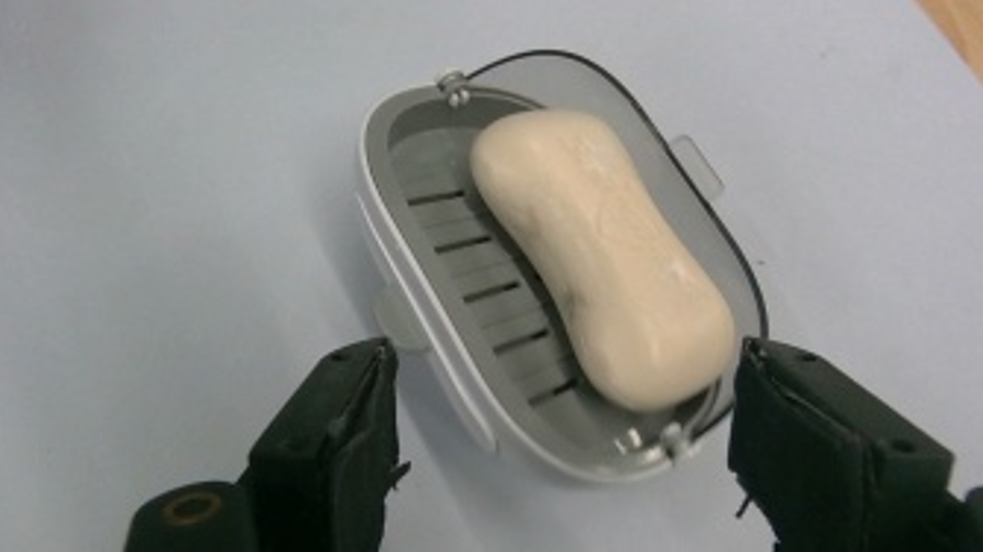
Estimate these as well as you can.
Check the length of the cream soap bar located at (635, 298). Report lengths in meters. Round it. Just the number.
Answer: 0.09
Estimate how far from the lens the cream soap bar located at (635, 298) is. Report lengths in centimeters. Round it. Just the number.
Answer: 16
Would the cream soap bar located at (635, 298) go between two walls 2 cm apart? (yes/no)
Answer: No
